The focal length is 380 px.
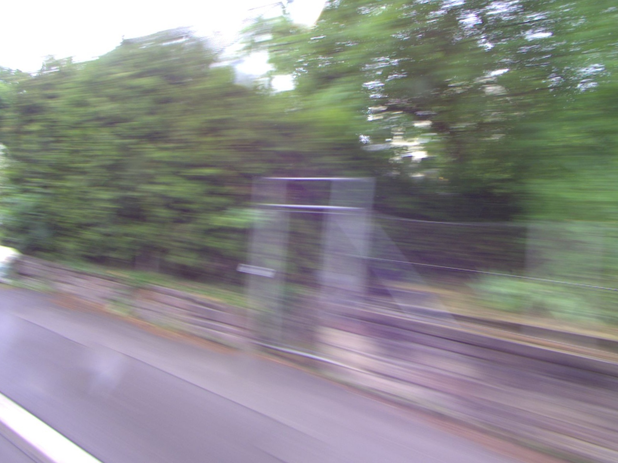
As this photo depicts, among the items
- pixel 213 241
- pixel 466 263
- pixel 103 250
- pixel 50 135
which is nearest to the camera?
pixel 213 241

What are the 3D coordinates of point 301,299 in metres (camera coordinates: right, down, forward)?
(-0.11, 0.97, 5.61)

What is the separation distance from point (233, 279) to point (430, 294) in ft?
12.2

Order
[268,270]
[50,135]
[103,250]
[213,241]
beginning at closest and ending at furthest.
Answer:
[268,270]
[213,241]
[103,250]
[50,135]

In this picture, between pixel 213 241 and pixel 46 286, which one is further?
pixel 46 286

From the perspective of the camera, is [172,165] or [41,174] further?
[41,174]

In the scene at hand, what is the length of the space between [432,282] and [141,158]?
6.32 metres

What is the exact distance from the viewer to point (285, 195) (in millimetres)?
5789

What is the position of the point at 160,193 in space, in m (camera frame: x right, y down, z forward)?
(-2.08, -0.52, 5.41)

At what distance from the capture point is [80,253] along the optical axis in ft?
21.4

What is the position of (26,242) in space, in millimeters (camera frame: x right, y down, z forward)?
(-5113, 196, 7063)

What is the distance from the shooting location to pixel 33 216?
721 cm

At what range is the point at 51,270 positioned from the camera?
684cm

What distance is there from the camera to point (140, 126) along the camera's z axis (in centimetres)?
575

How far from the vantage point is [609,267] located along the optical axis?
499cm

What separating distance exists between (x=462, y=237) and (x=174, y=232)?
6.49m

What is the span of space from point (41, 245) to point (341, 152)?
5.78 meters

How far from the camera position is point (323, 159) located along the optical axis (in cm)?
609

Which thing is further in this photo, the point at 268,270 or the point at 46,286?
the point at 46,286

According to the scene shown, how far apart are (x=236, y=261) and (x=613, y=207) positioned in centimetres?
554

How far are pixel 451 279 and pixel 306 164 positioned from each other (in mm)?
5077

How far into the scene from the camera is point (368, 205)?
7844 millimetres

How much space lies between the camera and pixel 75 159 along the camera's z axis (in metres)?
6.27
